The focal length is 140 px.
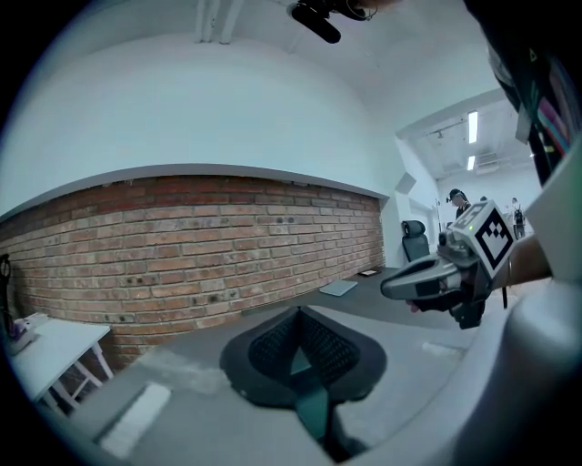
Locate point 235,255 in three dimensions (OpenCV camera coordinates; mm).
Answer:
(-274, 99, 624)

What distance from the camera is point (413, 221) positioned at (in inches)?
43.47

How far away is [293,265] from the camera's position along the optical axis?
765mm

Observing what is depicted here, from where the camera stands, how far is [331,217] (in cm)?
93.4

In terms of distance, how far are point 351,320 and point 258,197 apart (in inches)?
27.80

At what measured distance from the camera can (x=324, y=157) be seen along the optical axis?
763mm

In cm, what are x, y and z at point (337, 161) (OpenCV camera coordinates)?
(29.3, -48.3, 82.0)

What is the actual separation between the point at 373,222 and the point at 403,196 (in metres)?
0.535

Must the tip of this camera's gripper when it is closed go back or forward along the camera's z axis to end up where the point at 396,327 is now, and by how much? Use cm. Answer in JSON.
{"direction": "back", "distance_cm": 5.3}

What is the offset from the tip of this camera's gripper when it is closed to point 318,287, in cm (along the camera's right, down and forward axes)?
(15.4, 28.3, 72.9)

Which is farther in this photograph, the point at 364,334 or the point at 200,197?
the point at 200,197

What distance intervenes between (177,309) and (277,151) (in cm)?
89.1

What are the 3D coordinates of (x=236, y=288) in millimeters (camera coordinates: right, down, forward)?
(-272, 262, 610)

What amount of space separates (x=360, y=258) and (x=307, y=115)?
1142 mm

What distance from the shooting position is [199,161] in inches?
17.72

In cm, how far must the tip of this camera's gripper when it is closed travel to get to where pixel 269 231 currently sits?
62.4

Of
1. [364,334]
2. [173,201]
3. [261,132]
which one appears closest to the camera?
[364,334]

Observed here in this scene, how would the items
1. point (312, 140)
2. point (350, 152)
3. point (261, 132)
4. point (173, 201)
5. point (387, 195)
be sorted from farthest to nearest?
1. point (387, 195)
2. point (350, 152)
3. point (312, 140)
4. point (261, 132)
5. point (173, 201)

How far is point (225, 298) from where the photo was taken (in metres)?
0.579

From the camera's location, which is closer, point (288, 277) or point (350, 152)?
point (288, 277)

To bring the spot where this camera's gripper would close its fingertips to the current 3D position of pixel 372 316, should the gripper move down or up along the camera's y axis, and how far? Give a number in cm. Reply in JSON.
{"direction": "down", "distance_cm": 27.5}

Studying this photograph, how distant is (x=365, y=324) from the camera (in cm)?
6.9

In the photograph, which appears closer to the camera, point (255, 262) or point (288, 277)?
point (255, 262)

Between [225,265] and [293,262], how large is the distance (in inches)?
14.08

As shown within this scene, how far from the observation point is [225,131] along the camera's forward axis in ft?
1.639

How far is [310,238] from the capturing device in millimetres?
836

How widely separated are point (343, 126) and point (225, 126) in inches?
35.24
